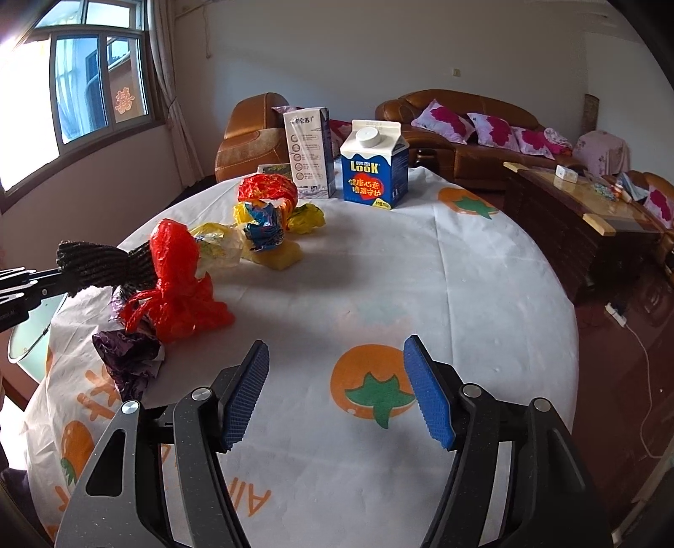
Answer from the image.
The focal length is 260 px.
Depth comparison of the bench at column 379, row 274 and the spot at pixel column 272, row 131: the farther is the spot at pixel column 272, row 131.
Behind the spot at pixel column 270, row 210, at a greater camera distance, sits the spot at pixel column 413, row 103, by 175.1 cm.
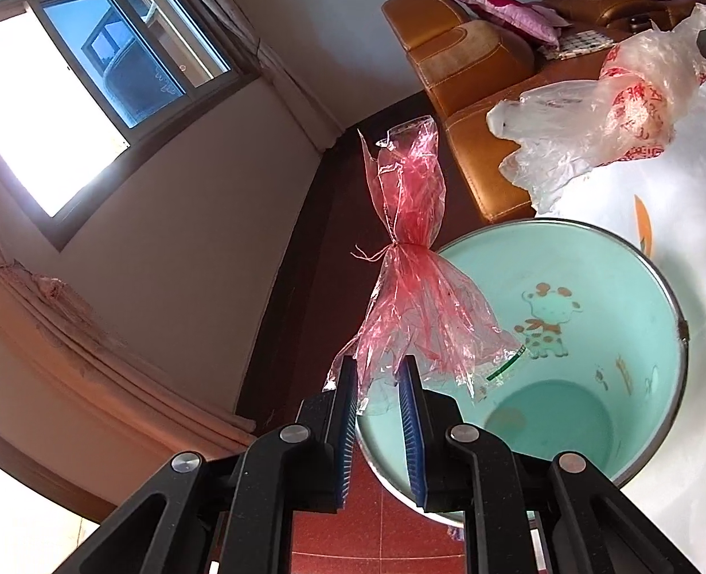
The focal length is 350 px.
Depth comparison of the spot at pixel column 385, row 343 and the mint-green bin at column 593, row 328: the farther is the mint-green bin at column 593, row 328.
Behind the spot at pixel column 195, row 469, at a greater camera distance, sits the spot at pixel column 546, row 66, by 86.3 cm.
